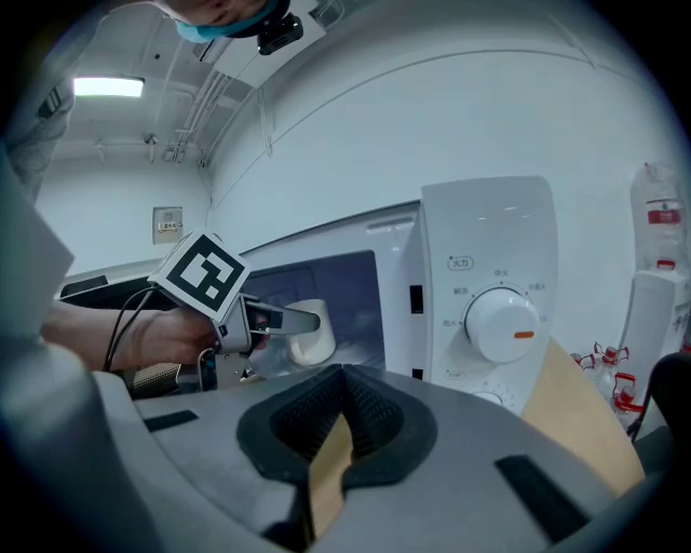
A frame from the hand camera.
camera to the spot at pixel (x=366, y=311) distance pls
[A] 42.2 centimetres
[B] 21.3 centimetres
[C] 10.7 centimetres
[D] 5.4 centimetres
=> A
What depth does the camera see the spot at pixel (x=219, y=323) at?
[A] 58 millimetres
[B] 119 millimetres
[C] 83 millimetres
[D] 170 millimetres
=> B
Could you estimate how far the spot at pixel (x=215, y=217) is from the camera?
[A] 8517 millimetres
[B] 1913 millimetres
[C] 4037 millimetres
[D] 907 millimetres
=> B
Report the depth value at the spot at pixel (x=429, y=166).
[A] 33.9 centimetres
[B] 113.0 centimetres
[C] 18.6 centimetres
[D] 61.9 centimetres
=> D
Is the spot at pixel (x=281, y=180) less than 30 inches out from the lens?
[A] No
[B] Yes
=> A
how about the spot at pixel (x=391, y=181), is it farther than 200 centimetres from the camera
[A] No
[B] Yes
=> A
